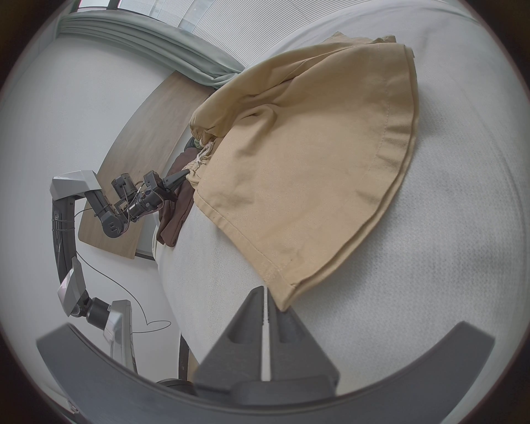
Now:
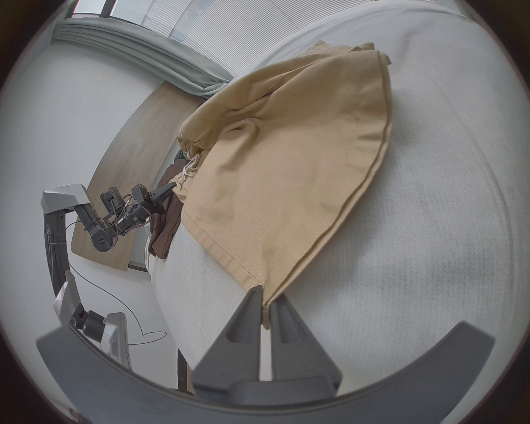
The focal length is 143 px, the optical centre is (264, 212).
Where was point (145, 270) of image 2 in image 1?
[152, 258]
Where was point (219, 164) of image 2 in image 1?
[236, 148]
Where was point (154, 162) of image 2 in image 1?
[164, 151]
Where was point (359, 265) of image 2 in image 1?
[389, 252]
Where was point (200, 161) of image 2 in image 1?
[214, 148]
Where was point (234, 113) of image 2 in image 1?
[251, 98]
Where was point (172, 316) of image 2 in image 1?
[179, 305]
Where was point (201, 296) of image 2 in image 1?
[211, 284]
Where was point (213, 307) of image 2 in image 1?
[225, 296]
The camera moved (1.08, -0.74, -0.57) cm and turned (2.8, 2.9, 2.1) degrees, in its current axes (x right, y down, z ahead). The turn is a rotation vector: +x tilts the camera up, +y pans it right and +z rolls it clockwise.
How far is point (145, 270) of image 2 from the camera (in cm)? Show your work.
Match in image 1: (152, 258)
Lens distortion: too large to triangulate
Depth by eye ~ 67.2 cm
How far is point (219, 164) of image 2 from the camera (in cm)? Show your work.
Match in image 1: (236, 148)
Lens distortion: small
Corrected for the turn = (236, 148) rotated by (-2.8, -2.9, -2.1) degrees = (227, 157)
Parallax in x = 227 - 219 = 8 px, too small to triangulate
Depth by eye ~ 16.9 cm
